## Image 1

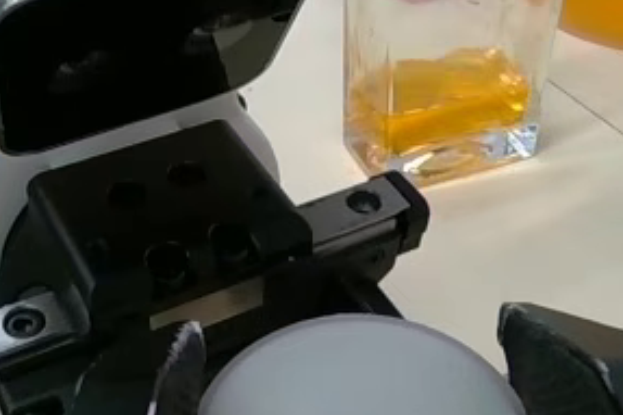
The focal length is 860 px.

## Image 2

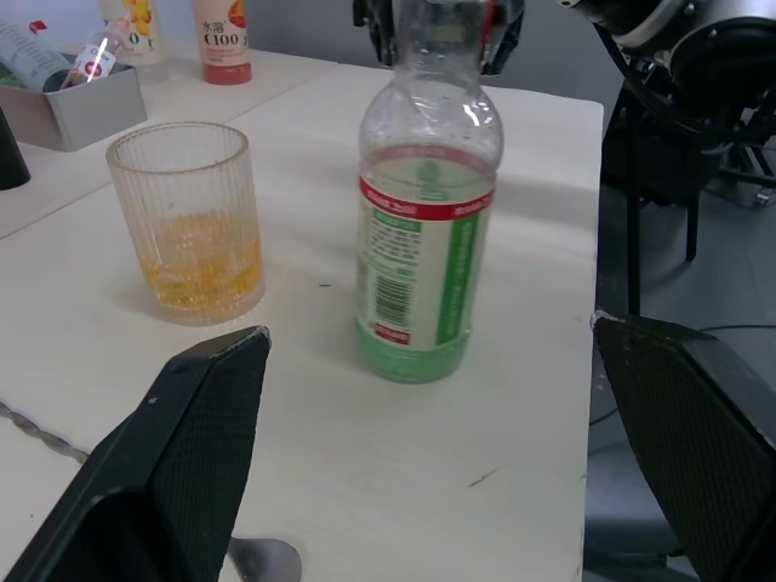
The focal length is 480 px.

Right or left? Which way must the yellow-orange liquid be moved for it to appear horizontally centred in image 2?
right
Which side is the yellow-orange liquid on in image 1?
right
